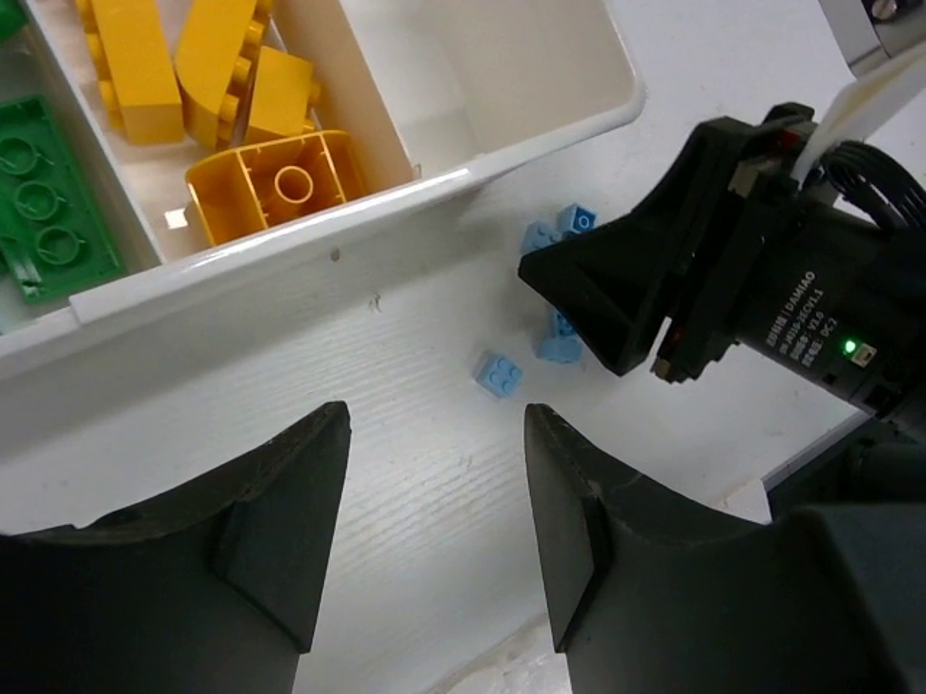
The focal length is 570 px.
Lateral offset direction of the tiny light-blue brick seen at [576, 220] relative to the TCP: left or right?
Answer:
right
Can you tell which is nearer the fingertips, the small blue lego seen at [499, 376] or the yellow brick seen at [126, 44]?
Answer:
small blue lego
Question for the scene: gripper goes 120 mm ahead in its facing direction — is the tiny light-blue brick seen at [576, 220] still beyond it? True or false?
Answer:
True
Is the green lego seen at [55, 245] inside 330 mm of the manipulator's finger tips? True or false?
Answer:
True
